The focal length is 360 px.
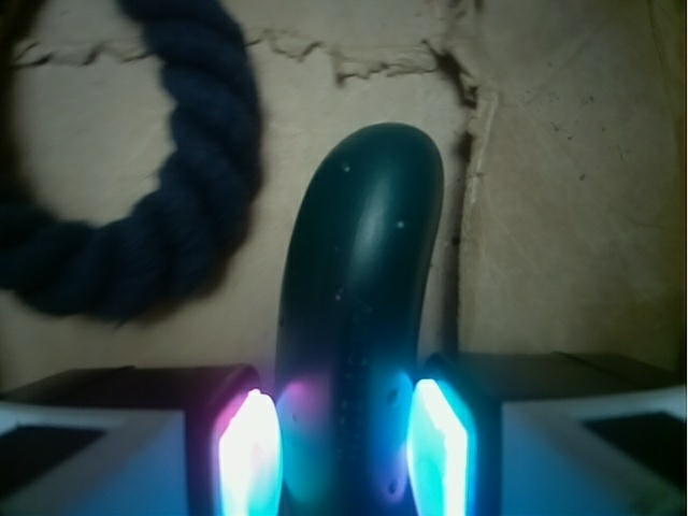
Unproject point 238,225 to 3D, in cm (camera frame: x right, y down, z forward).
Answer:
(-1.7, -0.7, 6.7)

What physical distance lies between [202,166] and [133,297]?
0.025 m

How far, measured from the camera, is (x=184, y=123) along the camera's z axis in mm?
61

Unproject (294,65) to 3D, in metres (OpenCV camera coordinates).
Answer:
(-0.007, -0.042, 0.074)

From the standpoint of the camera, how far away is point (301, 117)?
0.243 ft

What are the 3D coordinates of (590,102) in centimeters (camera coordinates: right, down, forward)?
(5.9, -3.6, 7.3)

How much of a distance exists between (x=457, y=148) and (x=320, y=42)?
37mm

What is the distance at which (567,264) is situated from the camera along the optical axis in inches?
2.88

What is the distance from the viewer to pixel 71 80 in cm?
7.0

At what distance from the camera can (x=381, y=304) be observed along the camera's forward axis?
0.056 meters

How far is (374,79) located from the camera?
0.245 ft

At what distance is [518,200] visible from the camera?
7.3cm

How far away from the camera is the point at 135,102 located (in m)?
0.071

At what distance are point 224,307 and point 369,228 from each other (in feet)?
0.115

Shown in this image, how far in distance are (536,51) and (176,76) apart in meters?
0.074

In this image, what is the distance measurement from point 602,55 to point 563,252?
0.046 m

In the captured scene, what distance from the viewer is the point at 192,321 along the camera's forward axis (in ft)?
0.233

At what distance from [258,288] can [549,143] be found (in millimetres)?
69
